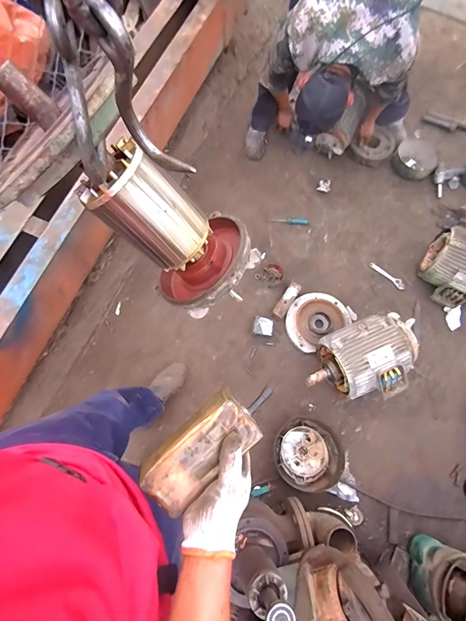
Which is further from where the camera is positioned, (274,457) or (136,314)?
(136,314)

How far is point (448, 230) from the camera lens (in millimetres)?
1438

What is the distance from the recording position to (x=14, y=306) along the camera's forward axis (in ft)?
3.351

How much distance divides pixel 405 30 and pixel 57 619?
4.976ft

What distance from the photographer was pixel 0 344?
994 mm

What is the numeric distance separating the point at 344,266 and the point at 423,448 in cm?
83.0

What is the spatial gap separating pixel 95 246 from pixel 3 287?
35.4 cm

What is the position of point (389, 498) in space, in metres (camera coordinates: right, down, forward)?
(0.586, 0.704, 1.246)

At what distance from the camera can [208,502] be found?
412 mm

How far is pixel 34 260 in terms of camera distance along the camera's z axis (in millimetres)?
1066

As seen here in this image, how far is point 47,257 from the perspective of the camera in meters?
1.069

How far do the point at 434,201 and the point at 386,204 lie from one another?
25.1 centimetres

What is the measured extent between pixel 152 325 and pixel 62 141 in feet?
3.715

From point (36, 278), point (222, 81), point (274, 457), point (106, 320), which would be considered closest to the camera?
point (36, 278)

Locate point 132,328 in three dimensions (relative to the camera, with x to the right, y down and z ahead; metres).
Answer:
(-0.433, 0.076, 1.438)

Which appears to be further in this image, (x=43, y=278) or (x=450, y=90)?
(x=450, y=90)

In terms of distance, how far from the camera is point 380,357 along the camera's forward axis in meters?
1.184

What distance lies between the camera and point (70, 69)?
316 millimetres

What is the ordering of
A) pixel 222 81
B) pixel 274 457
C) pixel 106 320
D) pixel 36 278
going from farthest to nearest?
pixel 222 81
pixel 106 320
pixel 274 457
pixel 36 278

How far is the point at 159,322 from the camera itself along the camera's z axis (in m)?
1.449

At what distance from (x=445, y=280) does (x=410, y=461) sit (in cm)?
74.8

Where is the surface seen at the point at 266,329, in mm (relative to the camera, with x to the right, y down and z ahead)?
(143, 79, 1415)

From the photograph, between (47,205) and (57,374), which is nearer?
(47,205)
